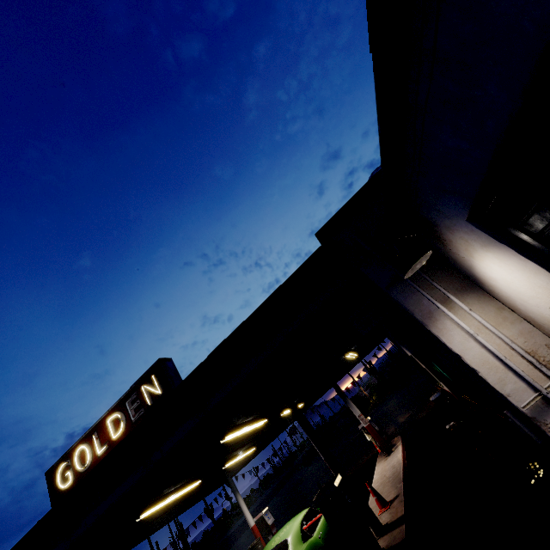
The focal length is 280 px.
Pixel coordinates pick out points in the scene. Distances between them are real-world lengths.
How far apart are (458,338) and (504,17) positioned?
3.50m

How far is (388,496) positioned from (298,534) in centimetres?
304

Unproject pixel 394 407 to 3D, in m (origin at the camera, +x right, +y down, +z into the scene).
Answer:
(10.59, 11.72, 24.28)

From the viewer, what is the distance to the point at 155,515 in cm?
1018

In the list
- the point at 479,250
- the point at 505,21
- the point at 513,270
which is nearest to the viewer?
the point at 505,21

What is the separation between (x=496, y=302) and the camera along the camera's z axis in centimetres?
371

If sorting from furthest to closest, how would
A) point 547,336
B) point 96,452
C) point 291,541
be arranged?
1. point 96,452
2. point 291,541
3. point 547,336

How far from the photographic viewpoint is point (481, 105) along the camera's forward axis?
1.78 meters

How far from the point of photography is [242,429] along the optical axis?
897cm

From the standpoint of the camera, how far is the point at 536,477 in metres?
4.33

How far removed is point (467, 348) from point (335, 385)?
10867mm

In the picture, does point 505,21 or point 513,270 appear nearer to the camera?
point 505,21

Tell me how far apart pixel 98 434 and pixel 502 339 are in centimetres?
1031

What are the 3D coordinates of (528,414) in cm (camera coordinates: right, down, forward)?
(302, 167, 328)

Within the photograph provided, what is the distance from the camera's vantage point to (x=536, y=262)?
2527 millimetres

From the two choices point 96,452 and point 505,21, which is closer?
point 505,21

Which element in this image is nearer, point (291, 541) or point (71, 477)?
point (291, 541)

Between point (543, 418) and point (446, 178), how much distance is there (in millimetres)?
3076

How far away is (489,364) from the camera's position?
11.7 feet

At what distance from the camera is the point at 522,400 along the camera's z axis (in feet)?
11.0

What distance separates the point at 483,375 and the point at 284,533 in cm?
693

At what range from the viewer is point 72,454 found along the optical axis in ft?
27.8

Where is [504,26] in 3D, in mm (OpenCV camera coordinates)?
(1143, -1242, 1373)
